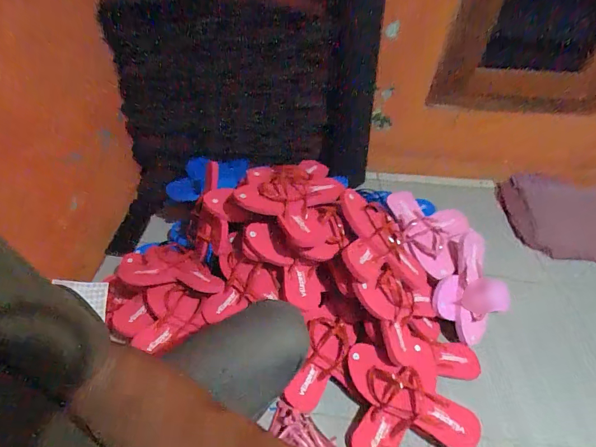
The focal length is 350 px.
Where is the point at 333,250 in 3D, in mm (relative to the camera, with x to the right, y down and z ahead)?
(67, 53, 694)

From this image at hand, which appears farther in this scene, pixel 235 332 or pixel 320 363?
pixel 320 363

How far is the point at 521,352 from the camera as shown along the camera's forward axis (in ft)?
3.826

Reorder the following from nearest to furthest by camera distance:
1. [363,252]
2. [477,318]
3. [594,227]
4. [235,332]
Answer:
[235,332] → [363,252] → [477,318] → [594,227]

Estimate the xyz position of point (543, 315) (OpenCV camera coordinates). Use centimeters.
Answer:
(75.7, 28.7, 116.8)

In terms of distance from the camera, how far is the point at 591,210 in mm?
1211

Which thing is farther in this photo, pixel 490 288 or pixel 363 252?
pixel 490 288

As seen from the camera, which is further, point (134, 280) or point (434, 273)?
point (434, 273)

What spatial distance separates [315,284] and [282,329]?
277 mm

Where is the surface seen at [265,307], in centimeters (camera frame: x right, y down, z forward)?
(-4.5, 11.2, 45.9)

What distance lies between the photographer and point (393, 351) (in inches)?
27.09

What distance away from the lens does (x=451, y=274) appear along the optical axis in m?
0.836

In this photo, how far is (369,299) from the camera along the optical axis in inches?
26.57

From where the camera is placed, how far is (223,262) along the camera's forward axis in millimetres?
744

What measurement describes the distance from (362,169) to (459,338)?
560 mm

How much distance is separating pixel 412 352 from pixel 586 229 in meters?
0.903

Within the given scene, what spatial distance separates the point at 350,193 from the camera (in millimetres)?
734

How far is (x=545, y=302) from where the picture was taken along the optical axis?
45.61 inches

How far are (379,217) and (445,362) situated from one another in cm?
32.6

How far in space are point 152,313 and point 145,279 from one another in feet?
0.257

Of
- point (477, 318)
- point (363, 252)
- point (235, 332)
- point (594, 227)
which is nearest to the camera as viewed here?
point (235, 332)

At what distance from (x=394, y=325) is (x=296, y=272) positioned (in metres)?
0.211

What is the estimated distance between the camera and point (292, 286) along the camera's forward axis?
73.3 cm
